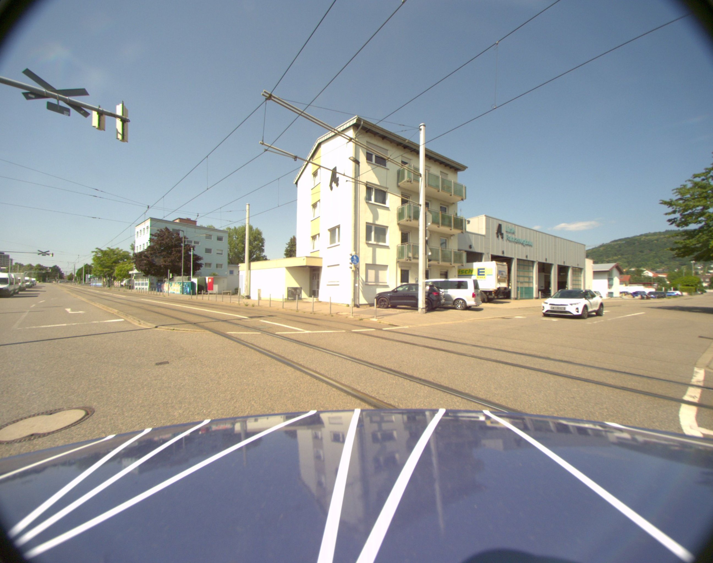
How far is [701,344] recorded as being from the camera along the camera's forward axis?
25.2ft

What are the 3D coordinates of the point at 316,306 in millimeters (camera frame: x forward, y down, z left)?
(17567, 1526, 2881)

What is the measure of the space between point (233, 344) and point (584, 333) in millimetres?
11946

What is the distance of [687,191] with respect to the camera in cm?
1835

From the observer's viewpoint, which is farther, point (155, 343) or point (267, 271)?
point (267, 271)

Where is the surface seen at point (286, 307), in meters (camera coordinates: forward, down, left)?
(16.79, 1.58, 4.78)

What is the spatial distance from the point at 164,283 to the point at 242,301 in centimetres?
2969

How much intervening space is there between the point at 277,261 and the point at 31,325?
13145 millimetres

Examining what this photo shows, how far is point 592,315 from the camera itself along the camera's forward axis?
1307cm

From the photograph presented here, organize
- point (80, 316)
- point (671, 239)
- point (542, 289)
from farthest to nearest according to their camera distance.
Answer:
point (542, 289)
point (671, 239)
point (80, 316)

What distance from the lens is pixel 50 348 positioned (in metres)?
6.56

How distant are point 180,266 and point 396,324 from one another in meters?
45.4

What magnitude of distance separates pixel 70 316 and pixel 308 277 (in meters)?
14.0

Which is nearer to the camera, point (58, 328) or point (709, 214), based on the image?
point (58, 328)

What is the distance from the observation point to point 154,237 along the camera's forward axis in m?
49.7

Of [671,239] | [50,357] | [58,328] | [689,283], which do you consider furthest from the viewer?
[689,283]

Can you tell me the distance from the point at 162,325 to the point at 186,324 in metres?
0.78

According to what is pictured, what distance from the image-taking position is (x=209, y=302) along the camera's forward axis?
890 inches

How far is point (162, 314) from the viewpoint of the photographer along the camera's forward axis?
13231mm

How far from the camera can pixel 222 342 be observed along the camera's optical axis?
7083mm

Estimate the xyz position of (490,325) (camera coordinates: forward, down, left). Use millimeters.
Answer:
(11201, 1845, -5921)

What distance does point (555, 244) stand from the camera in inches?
1339

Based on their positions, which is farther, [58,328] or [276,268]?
[276,268]
